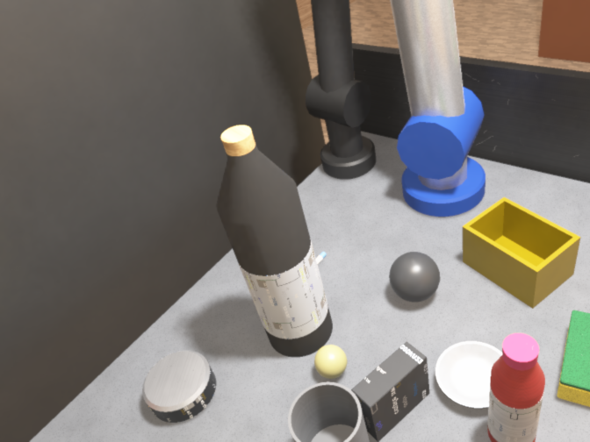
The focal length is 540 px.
The range from the camera to the ball at pixel (414, 276) is 0.672 m.
The range from the camera to the bottle at pixel (273, 246) is 0.564 m.
The range from the camera to the box at pixel (392, 389) is 0.549 m.
The range from the camera to the spot at (537, 376) is 0.469 m.
The range from the camera to the spot at (38, 269) is 0.737 m.
The range from the camera to the spot at (341, 191) is 0.928 m.
The distance from the camera to the spot at (471, 181) is 0.821 m.
The straight-line distance between the ball at pixel (414, 276) and the bottle at pixel (273, 246) is 0.209 m.
